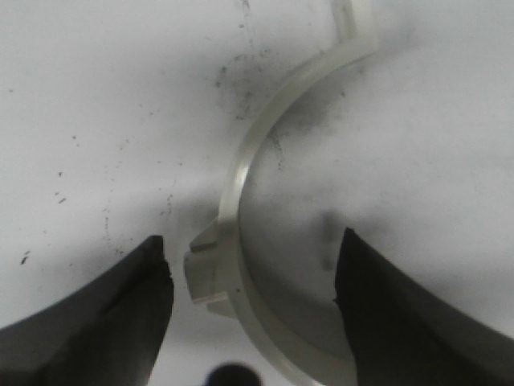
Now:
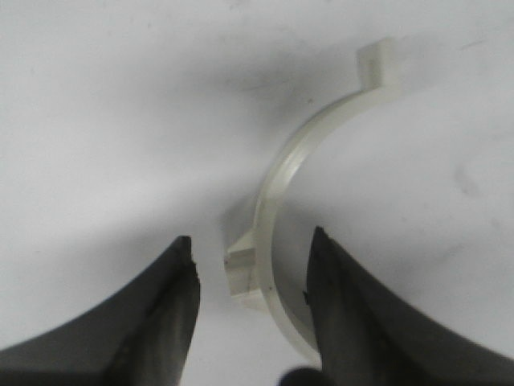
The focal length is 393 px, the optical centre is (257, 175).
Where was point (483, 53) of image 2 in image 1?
out of view
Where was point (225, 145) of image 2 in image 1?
out of view
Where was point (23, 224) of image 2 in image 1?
out of view
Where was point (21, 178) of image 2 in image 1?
out of view
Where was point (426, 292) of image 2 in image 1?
out of view
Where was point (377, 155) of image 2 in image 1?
out of view
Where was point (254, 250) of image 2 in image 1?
moved
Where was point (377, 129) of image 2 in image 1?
out of view
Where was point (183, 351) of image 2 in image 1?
on the gripper
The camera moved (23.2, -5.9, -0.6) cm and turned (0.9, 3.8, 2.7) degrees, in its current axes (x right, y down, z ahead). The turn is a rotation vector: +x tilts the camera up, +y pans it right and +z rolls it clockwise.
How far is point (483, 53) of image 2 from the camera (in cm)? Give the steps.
Same point in image 1: out of view, so can't triangulate
Estimated depth ~ 15.3 cm
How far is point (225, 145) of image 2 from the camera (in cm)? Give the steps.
Same point in image 1: out of view, so can't triangulate
Estimated depth ~ 15.2 cm
